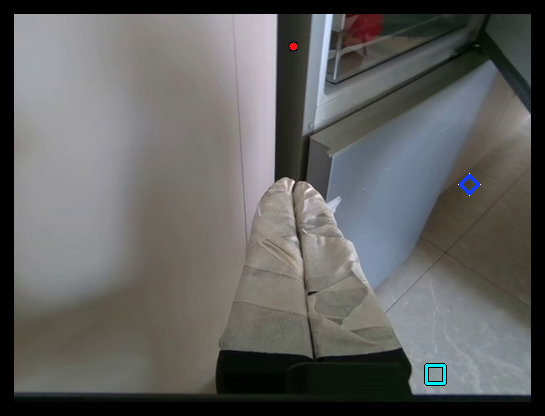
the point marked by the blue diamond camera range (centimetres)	171.4
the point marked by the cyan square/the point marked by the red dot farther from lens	point marked by the cyan square
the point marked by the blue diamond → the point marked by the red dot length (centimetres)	154.9
